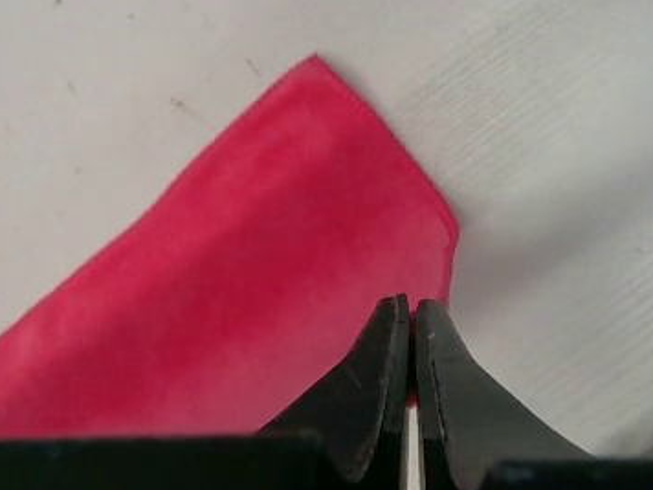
Guess how far the surface at (633, 312) is from the lens.
A) 14.6 centimeters B) 30.9 centimeters C) 6.9 centimeters
B
Which is further off, the surface at (217, 377) or the surface at (597, 402)?
A) the surface at (597, 402) B) the surface at (217, 377)
B
Depth estimate for the surface at (505, 298), please.
A) 32.6 centimeters B) 116.6 centimeters C) 76.2 centimeters D) 49.8 centimeters
A
Which of the surface at (92, 263) and the surface at (408, 378) is at the front, depth-wise?
A) the surface at (408, 378) B) the surface at (92, 263)
A
Need depth of the surface at (586, 377) from the camera.
A) 58.6 centimeters B) 17.4 centimeters C) 9.5 centimeters D) 32.0 centimeters
D
